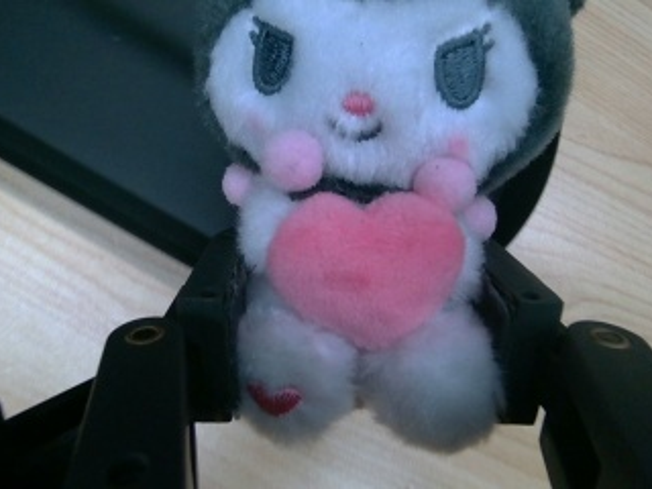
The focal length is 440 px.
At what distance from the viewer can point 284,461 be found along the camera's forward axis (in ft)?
0.57

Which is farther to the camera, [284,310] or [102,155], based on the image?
[102,155]

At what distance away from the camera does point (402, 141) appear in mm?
61

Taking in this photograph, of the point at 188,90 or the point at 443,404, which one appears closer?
the point at 443,404

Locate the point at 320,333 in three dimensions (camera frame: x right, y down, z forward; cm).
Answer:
(-0.1, 1.3, 6.4)

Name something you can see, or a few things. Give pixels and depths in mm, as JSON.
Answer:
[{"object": "plush toy", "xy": [371, 204], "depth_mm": 63}]

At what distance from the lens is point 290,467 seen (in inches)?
6.81

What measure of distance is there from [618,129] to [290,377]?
196 mm

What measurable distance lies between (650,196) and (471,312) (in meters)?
0.17

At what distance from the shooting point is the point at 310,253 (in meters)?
0.06

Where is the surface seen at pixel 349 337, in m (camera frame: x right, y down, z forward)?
(0.003, 0.013, 0.064)

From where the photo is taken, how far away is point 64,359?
6.47 inches

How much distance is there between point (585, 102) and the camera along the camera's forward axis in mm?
192

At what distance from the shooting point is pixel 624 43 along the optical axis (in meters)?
0.20

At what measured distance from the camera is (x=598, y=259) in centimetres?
19.1

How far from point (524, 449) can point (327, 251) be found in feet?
0.56

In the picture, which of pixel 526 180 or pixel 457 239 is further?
pixel 526 180
